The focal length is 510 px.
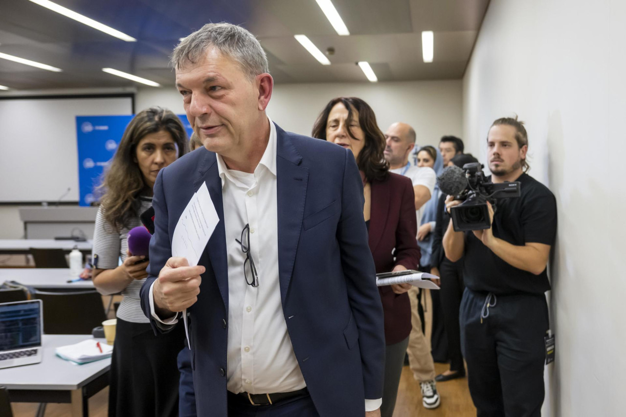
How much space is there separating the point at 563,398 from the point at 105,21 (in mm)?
6192

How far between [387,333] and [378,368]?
0.57 meters

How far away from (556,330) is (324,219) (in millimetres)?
1740

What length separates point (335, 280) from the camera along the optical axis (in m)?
1.22

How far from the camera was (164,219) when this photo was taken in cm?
127

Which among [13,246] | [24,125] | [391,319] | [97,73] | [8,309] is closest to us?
[391,319]

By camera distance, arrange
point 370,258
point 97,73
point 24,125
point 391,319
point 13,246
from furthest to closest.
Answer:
point 24,125
point 97,73
point 13,246
point 391,319
point 370,258

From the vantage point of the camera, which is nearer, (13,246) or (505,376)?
(505,376)

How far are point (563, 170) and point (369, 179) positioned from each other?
897 millimetres

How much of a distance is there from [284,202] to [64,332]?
8.79 feet

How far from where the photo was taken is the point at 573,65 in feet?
6.64

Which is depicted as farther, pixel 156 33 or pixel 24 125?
pixel 24 125

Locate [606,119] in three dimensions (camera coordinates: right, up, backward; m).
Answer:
(0.94, 0.29, -1.63)

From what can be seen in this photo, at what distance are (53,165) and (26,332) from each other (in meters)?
10.1

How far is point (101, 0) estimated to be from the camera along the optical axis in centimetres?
536

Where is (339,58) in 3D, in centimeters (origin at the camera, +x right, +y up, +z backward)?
(44, 248, -844)

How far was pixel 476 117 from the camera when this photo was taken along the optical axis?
7.13m

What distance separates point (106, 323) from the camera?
95.1 inches

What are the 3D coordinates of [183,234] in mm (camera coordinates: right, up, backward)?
(-284, -57, -1117)

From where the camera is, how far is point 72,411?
1.98 meters

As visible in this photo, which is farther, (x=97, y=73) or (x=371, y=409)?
(x=97, y=73)

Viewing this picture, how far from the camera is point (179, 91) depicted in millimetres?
1218

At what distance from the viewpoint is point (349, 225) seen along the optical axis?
4.05 feet
